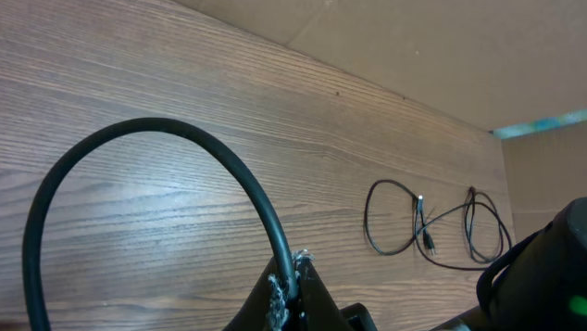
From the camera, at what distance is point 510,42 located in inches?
18.68

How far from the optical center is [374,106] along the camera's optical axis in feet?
1.944

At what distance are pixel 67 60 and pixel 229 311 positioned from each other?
340 mm

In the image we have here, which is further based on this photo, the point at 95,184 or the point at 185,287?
the point at 185,287

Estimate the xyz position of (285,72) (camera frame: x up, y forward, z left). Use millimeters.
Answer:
(150, 488, 13)

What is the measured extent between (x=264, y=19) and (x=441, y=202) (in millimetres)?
515

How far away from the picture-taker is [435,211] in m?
0.634

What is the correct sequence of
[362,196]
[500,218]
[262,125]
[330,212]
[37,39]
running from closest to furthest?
[37,39]
[262,125]
[330,212]
[362,196]
[500,218]

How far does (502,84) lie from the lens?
1.956 feet

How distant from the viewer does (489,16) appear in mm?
423

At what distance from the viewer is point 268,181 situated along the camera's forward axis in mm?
432

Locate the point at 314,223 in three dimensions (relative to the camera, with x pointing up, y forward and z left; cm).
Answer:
(-8.9, 46.1, -3.2)

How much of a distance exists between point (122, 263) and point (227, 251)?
0.381ft

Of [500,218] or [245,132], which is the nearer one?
[245,132]

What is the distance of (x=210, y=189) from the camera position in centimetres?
38.4

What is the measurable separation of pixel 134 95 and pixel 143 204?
131 mm

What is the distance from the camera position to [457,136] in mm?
743

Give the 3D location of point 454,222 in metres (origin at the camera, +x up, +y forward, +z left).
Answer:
(-0.128, 0.664, -0.357)

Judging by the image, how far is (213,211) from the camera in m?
0.381

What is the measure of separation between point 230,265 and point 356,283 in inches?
8.64

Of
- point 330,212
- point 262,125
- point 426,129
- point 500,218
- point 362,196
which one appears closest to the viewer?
point 262,125

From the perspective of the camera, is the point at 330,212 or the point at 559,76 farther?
the point at 559,76

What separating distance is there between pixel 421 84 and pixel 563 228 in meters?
0.548
